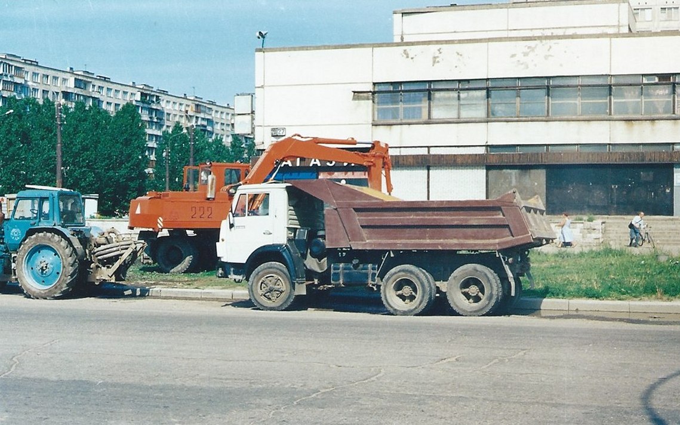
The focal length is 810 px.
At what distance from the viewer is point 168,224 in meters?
23.2

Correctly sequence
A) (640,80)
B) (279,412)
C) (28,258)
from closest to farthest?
1. (279,412)
2. (28,258)
3. (640,80)

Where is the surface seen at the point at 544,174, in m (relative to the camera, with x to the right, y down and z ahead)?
(9.88, -1.83, 39.03)

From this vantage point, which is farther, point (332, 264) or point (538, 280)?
point (538, 280)

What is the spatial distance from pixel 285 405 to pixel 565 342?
4.80 metres

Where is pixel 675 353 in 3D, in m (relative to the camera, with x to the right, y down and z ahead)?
(4.06, 1.71, 9.80)

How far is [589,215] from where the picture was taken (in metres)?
37.2

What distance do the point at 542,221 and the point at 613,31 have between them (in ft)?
107

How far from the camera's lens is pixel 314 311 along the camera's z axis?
1509cm

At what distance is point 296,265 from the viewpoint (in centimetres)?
1480

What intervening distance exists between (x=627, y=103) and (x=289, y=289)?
28327mm

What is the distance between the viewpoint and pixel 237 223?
15.6m

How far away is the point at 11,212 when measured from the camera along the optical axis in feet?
57.9

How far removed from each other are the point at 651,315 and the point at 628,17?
1339 inches

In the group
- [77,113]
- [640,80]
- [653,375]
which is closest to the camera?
[653,375]

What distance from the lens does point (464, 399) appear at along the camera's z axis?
739 cm

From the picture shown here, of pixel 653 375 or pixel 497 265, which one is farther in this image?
pixel 497 265

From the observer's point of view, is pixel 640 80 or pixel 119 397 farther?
pixel 640 80

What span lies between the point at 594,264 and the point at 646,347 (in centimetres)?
1185

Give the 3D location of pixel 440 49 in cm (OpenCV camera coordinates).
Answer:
(498, -804, 3997)

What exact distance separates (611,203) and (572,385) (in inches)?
1272

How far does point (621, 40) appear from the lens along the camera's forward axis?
38.0 m

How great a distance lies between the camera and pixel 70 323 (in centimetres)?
1249
